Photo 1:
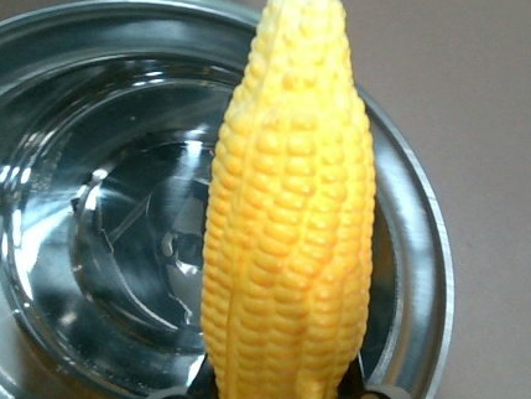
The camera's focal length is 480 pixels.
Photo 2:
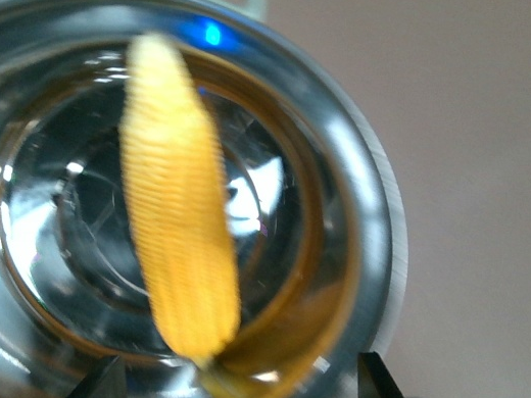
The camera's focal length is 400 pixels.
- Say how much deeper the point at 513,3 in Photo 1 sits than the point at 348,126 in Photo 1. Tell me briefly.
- Something like 189 mm.
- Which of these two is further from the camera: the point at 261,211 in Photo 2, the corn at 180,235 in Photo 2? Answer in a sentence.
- The point at 261,211 in Photo 2 is the farther one.
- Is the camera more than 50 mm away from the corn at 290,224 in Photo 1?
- yes
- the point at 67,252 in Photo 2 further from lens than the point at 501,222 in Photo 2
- no
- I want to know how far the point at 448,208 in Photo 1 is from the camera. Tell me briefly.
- Close to 323 mm.
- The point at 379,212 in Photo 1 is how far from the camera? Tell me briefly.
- Somewhere near 196 mm.
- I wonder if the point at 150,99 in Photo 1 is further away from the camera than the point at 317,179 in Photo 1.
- yes
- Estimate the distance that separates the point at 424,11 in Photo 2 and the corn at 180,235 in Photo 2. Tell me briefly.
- 239 mm or so.
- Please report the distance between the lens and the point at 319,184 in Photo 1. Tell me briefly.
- Roughly 107 mm from the viewpoint.
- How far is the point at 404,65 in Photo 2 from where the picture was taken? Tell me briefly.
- Estimated at 300 mm.
